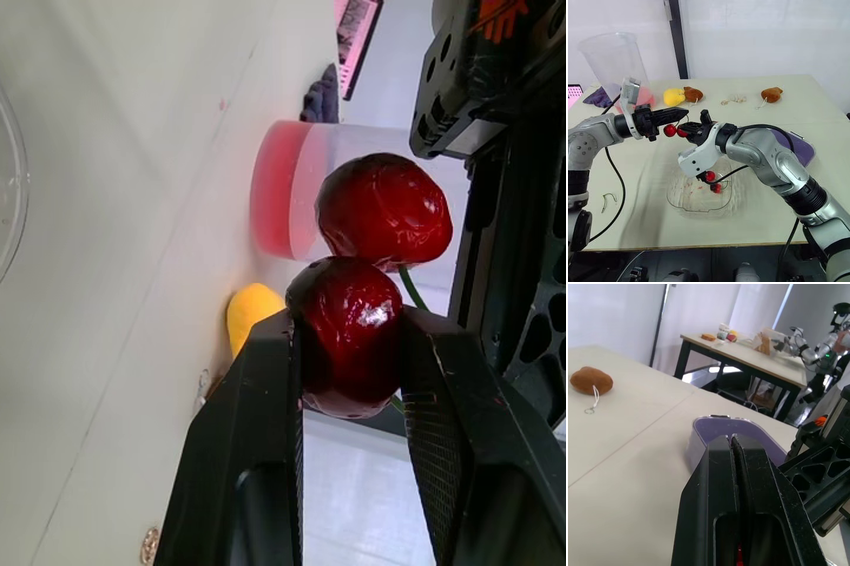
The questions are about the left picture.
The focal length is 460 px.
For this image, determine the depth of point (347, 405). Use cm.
It's 9.2 centimetres away.

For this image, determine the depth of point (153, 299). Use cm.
It's 34.3 centimetres away.

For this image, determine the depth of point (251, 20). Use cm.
It's 41.3 centimetres away.

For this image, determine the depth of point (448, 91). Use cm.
It's 9.5 centimetres away.

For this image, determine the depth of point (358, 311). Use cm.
It's 9.0 centimetres away.

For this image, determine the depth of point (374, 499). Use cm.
It's 71.8 centimetres away.

